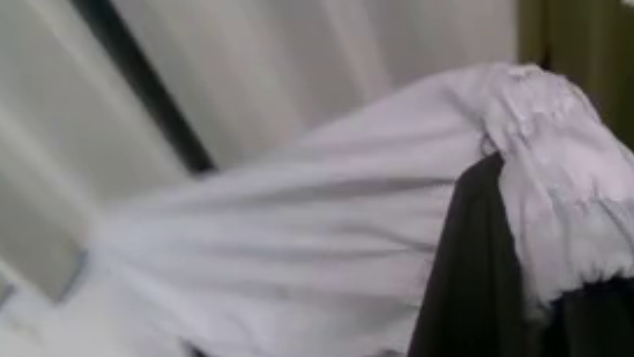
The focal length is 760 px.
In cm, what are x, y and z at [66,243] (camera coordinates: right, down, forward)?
(-47.5, 12.7, 155.2)

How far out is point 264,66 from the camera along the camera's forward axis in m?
1.276

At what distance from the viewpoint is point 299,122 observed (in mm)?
1369

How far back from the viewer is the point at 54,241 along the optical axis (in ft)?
5.039

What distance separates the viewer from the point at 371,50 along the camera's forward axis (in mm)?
1248

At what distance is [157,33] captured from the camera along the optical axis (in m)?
1.207

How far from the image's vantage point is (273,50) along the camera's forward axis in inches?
49.16

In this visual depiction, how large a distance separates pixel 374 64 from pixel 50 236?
706mm

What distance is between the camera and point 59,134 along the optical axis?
133.7 centimetres

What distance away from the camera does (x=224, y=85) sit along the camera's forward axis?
1.308m

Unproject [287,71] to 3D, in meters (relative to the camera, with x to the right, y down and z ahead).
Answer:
(-0.048, -0.177, 1.287)

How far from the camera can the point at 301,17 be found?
1.209m

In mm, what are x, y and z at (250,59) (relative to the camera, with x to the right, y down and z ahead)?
(-106, -192, 1268)
